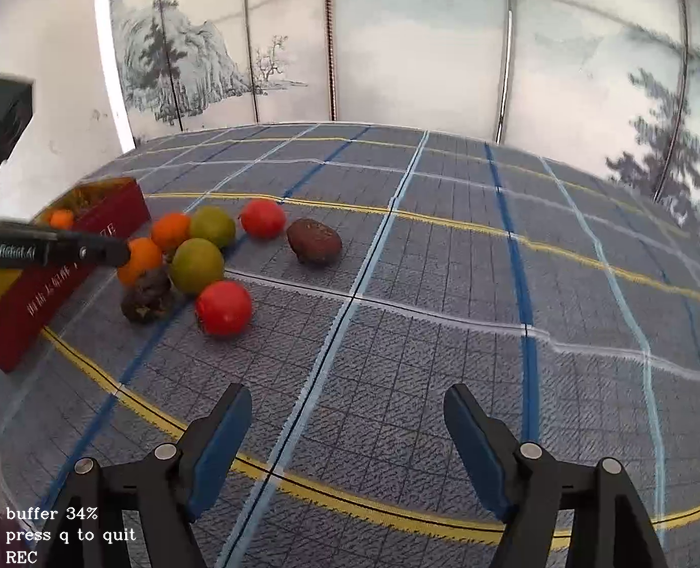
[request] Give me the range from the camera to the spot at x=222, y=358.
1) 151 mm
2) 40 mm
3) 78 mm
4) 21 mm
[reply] 1
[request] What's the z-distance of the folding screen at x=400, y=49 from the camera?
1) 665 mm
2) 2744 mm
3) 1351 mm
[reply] 1
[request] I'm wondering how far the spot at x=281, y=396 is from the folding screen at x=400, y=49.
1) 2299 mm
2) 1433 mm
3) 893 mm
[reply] 3
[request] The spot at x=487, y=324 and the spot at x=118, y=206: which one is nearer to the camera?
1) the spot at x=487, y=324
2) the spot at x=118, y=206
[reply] 1
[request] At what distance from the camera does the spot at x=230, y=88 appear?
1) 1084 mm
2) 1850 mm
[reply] 1
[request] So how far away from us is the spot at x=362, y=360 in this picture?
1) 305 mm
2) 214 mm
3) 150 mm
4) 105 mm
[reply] 3
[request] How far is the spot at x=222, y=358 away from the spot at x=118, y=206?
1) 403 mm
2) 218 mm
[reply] 2
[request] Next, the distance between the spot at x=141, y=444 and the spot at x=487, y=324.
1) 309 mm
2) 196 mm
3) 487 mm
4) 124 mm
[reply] 2
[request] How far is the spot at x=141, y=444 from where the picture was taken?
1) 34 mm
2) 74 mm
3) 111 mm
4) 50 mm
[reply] 3
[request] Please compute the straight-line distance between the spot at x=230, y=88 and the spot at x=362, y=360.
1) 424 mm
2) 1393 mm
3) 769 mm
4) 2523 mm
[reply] 2
